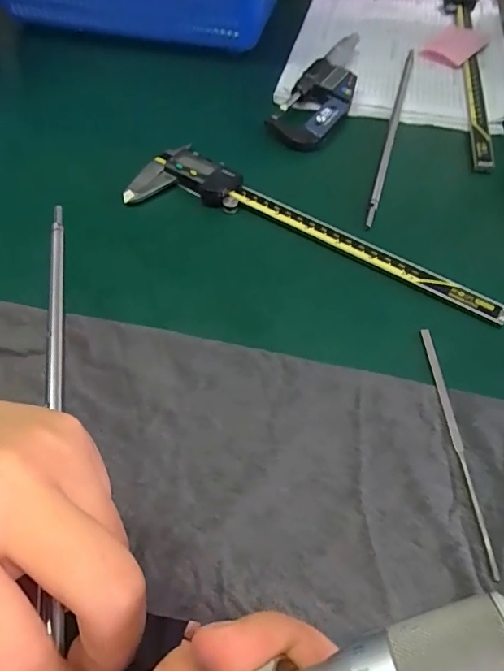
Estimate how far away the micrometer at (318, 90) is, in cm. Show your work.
Edges: (358, 36), (274, 133)
Real span ≈ 12.3 cm
Span in pixels = √((358 − 274)² + (133 − 36)²) = 128 px
Focal length ≈ 470 px
Depth = focal length × real span ÷ span in pixels = 470 × 12.3 ÷ 128 = 45.2 cm
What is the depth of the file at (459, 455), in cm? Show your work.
Edges: (424, 329), (499, 582)
Real span ≈ 14.2 cm
Span in pixels = √((499 − 424)² + (582 − 329)²) = 264 px
Depth = focal length × real span ÷ span in pixels = 470 × 14.2 ÷ 264 = 25.3 cm
